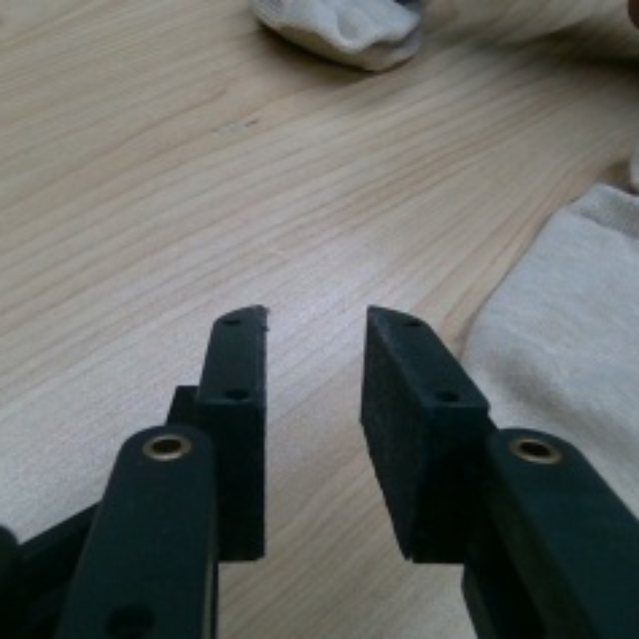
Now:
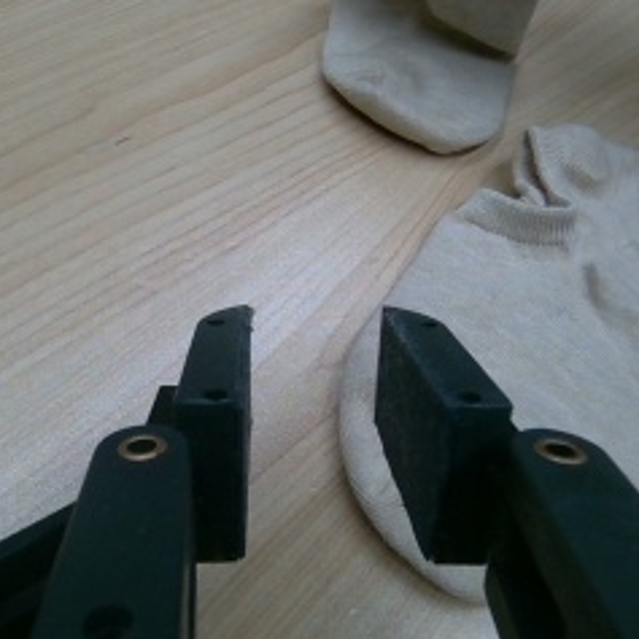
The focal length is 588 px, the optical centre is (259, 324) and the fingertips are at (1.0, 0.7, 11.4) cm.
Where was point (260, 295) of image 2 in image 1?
[383, 270]
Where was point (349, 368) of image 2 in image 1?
[470, 341]
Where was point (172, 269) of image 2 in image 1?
[300, 242]
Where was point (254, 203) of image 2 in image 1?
[377, 186]
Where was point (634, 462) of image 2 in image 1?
out of view
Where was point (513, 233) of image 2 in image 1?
[629, 228]
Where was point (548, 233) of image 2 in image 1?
out of view
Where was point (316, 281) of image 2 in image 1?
[436, 261]
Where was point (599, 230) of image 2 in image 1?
out of view
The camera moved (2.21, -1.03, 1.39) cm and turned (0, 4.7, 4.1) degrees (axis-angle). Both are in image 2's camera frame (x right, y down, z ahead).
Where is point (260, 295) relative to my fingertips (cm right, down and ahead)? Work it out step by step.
In image 1: (383, 270)
Lens distortion: small
Without the rotation = (383, 270) rotated by (0, -4.7, -4.1) degrees = (329, 264)
Shift in x = 329 − 260 = 69 px
Pixels from centre = 329 − 259 = 70 px
Depth = (focal length × move right − pixels from centre × move ahead) ÷ shift = (588 × 2.21 − 70 × 1.39) ÷ 69 = (1299.48 − 97.3) ÷ 69 = 1202.18 ÷ 69 = 17.4 cm
Right of the camera = (x − centre x) × depth ÷ focal length = (260 − 259) × 17.4 ÷ 588 = 0.0 cm
Down from the camera = (y − centre y) × depth ÷ focal length = (295 − 324) × 17.4 ÷ 588 = -0.9 cm
From the fingertips = (right, down, depth) − fingertips = (0.0, -0.9, 17.4) − (1.0, 0.7, 11.4) = (-1.0, -1.6, 6.0) cm
Between the fingers? no
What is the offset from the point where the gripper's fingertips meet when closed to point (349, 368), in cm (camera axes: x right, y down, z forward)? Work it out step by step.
In image 1: (470, 341)
Lens distortion: small
Without the rotation = (470, 341) rotated by (0, -4.7, -4.1) degrees = (418, 328)
Shift in x = 418 − 349 = 69 px
Pixels from centre = 418 − 259 = 159 px
Depth = (focal length × move right − pixels from centre × move ahead) ÷ shift = (588 × 2.21 − 159 × 1.39) ÷ 69 = (1299.48 − 221.01) ÷ 69 = 1078.47 ÷ 69 = 15.6 cm
Right of the camera = (x − centre x) × depth ÷ focal length = (349 − 259) × 15.6 ÷ 588 = 2.4 cm
Down from the camera = (y − centre y) × depth ÷ focal length = (368 − 324) × 15.6 ÷ 588 = 1.2 cm
From the fingertips = (right, down, depth) − fingertips = (2.4, 1.2, 15.6) − (1.0, 0.7, 11.4) = (1.4, 0.5, 4.2) cm
Between the fingers? no
